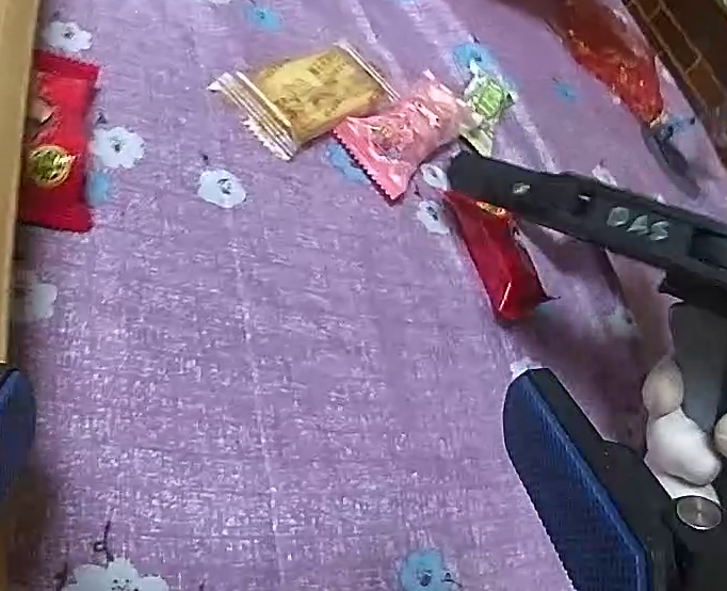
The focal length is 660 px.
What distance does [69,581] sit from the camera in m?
0.138

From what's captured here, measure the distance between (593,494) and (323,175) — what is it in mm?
203

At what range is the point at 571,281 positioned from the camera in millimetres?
335

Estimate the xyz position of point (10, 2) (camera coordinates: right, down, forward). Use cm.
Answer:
(-13.7, -11.3, 21.1)

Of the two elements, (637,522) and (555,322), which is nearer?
(637,522)

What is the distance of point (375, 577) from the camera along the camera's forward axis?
0.614ft

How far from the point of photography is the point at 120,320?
0.599ft

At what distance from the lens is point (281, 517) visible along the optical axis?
18.1 centimetres

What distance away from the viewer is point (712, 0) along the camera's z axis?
113.5 centimetres

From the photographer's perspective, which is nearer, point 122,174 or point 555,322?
point 122,174

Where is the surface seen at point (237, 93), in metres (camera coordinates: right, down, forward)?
(-0.051, -0.082, 0.257)

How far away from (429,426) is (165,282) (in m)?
0.103

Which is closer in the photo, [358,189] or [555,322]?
[358,189]

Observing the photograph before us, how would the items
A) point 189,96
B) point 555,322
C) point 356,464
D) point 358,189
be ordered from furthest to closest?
point 555,322 > point 358,189 > point 189,96 > point 356,464

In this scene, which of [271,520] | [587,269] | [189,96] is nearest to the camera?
[271,520]

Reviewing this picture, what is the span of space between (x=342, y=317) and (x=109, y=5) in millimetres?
165

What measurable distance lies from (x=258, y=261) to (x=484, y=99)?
18.5 centimetres

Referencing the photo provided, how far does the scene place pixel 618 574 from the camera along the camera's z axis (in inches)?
3.03

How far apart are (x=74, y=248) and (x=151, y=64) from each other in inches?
3.88

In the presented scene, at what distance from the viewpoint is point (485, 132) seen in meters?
0.346

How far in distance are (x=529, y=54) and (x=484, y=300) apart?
26.8 centimetres

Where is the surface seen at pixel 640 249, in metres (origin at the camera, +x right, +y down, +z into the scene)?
(0.094, -0.013, 0.210)

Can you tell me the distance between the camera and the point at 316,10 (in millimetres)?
331
